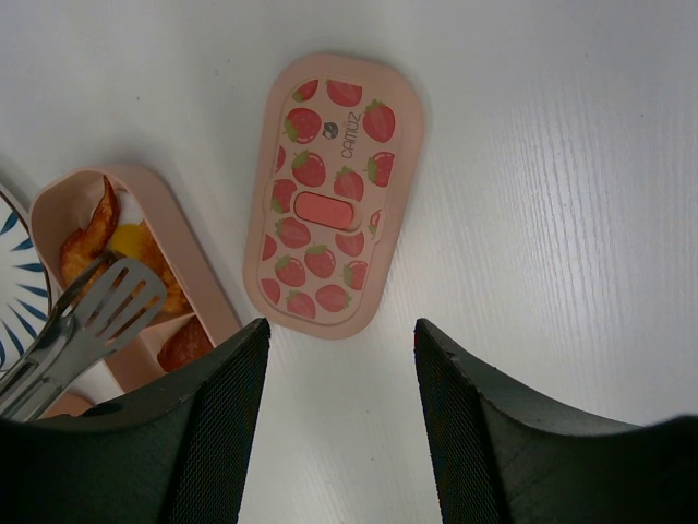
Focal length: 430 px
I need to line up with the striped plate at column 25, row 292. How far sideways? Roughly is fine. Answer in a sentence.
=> The left-right offset of the striped plate at column 25, row 292 with respect to the end effector is 0.28m left.
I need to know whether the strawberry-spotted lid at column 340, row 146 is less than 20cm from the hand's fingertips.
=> Yes
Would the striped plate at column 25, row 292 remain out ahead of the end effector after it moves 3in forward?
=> Yes
